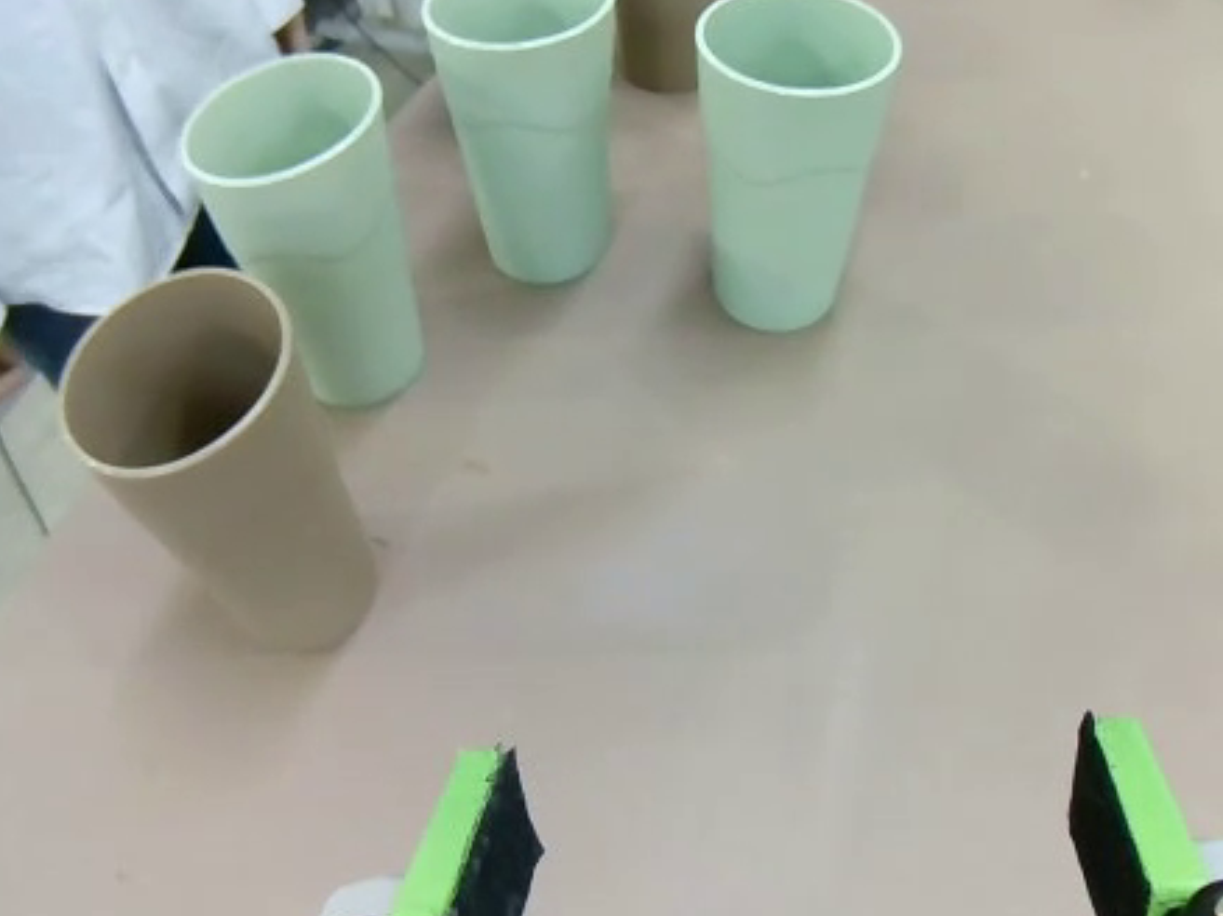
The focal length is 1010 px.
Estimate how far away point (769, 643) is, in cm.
42.9
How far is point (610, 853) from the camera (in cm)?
37.8
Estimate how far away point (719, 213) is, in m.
0.480
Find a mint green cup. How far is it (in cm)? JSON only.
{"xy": [797, 62], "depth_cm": 46.6}
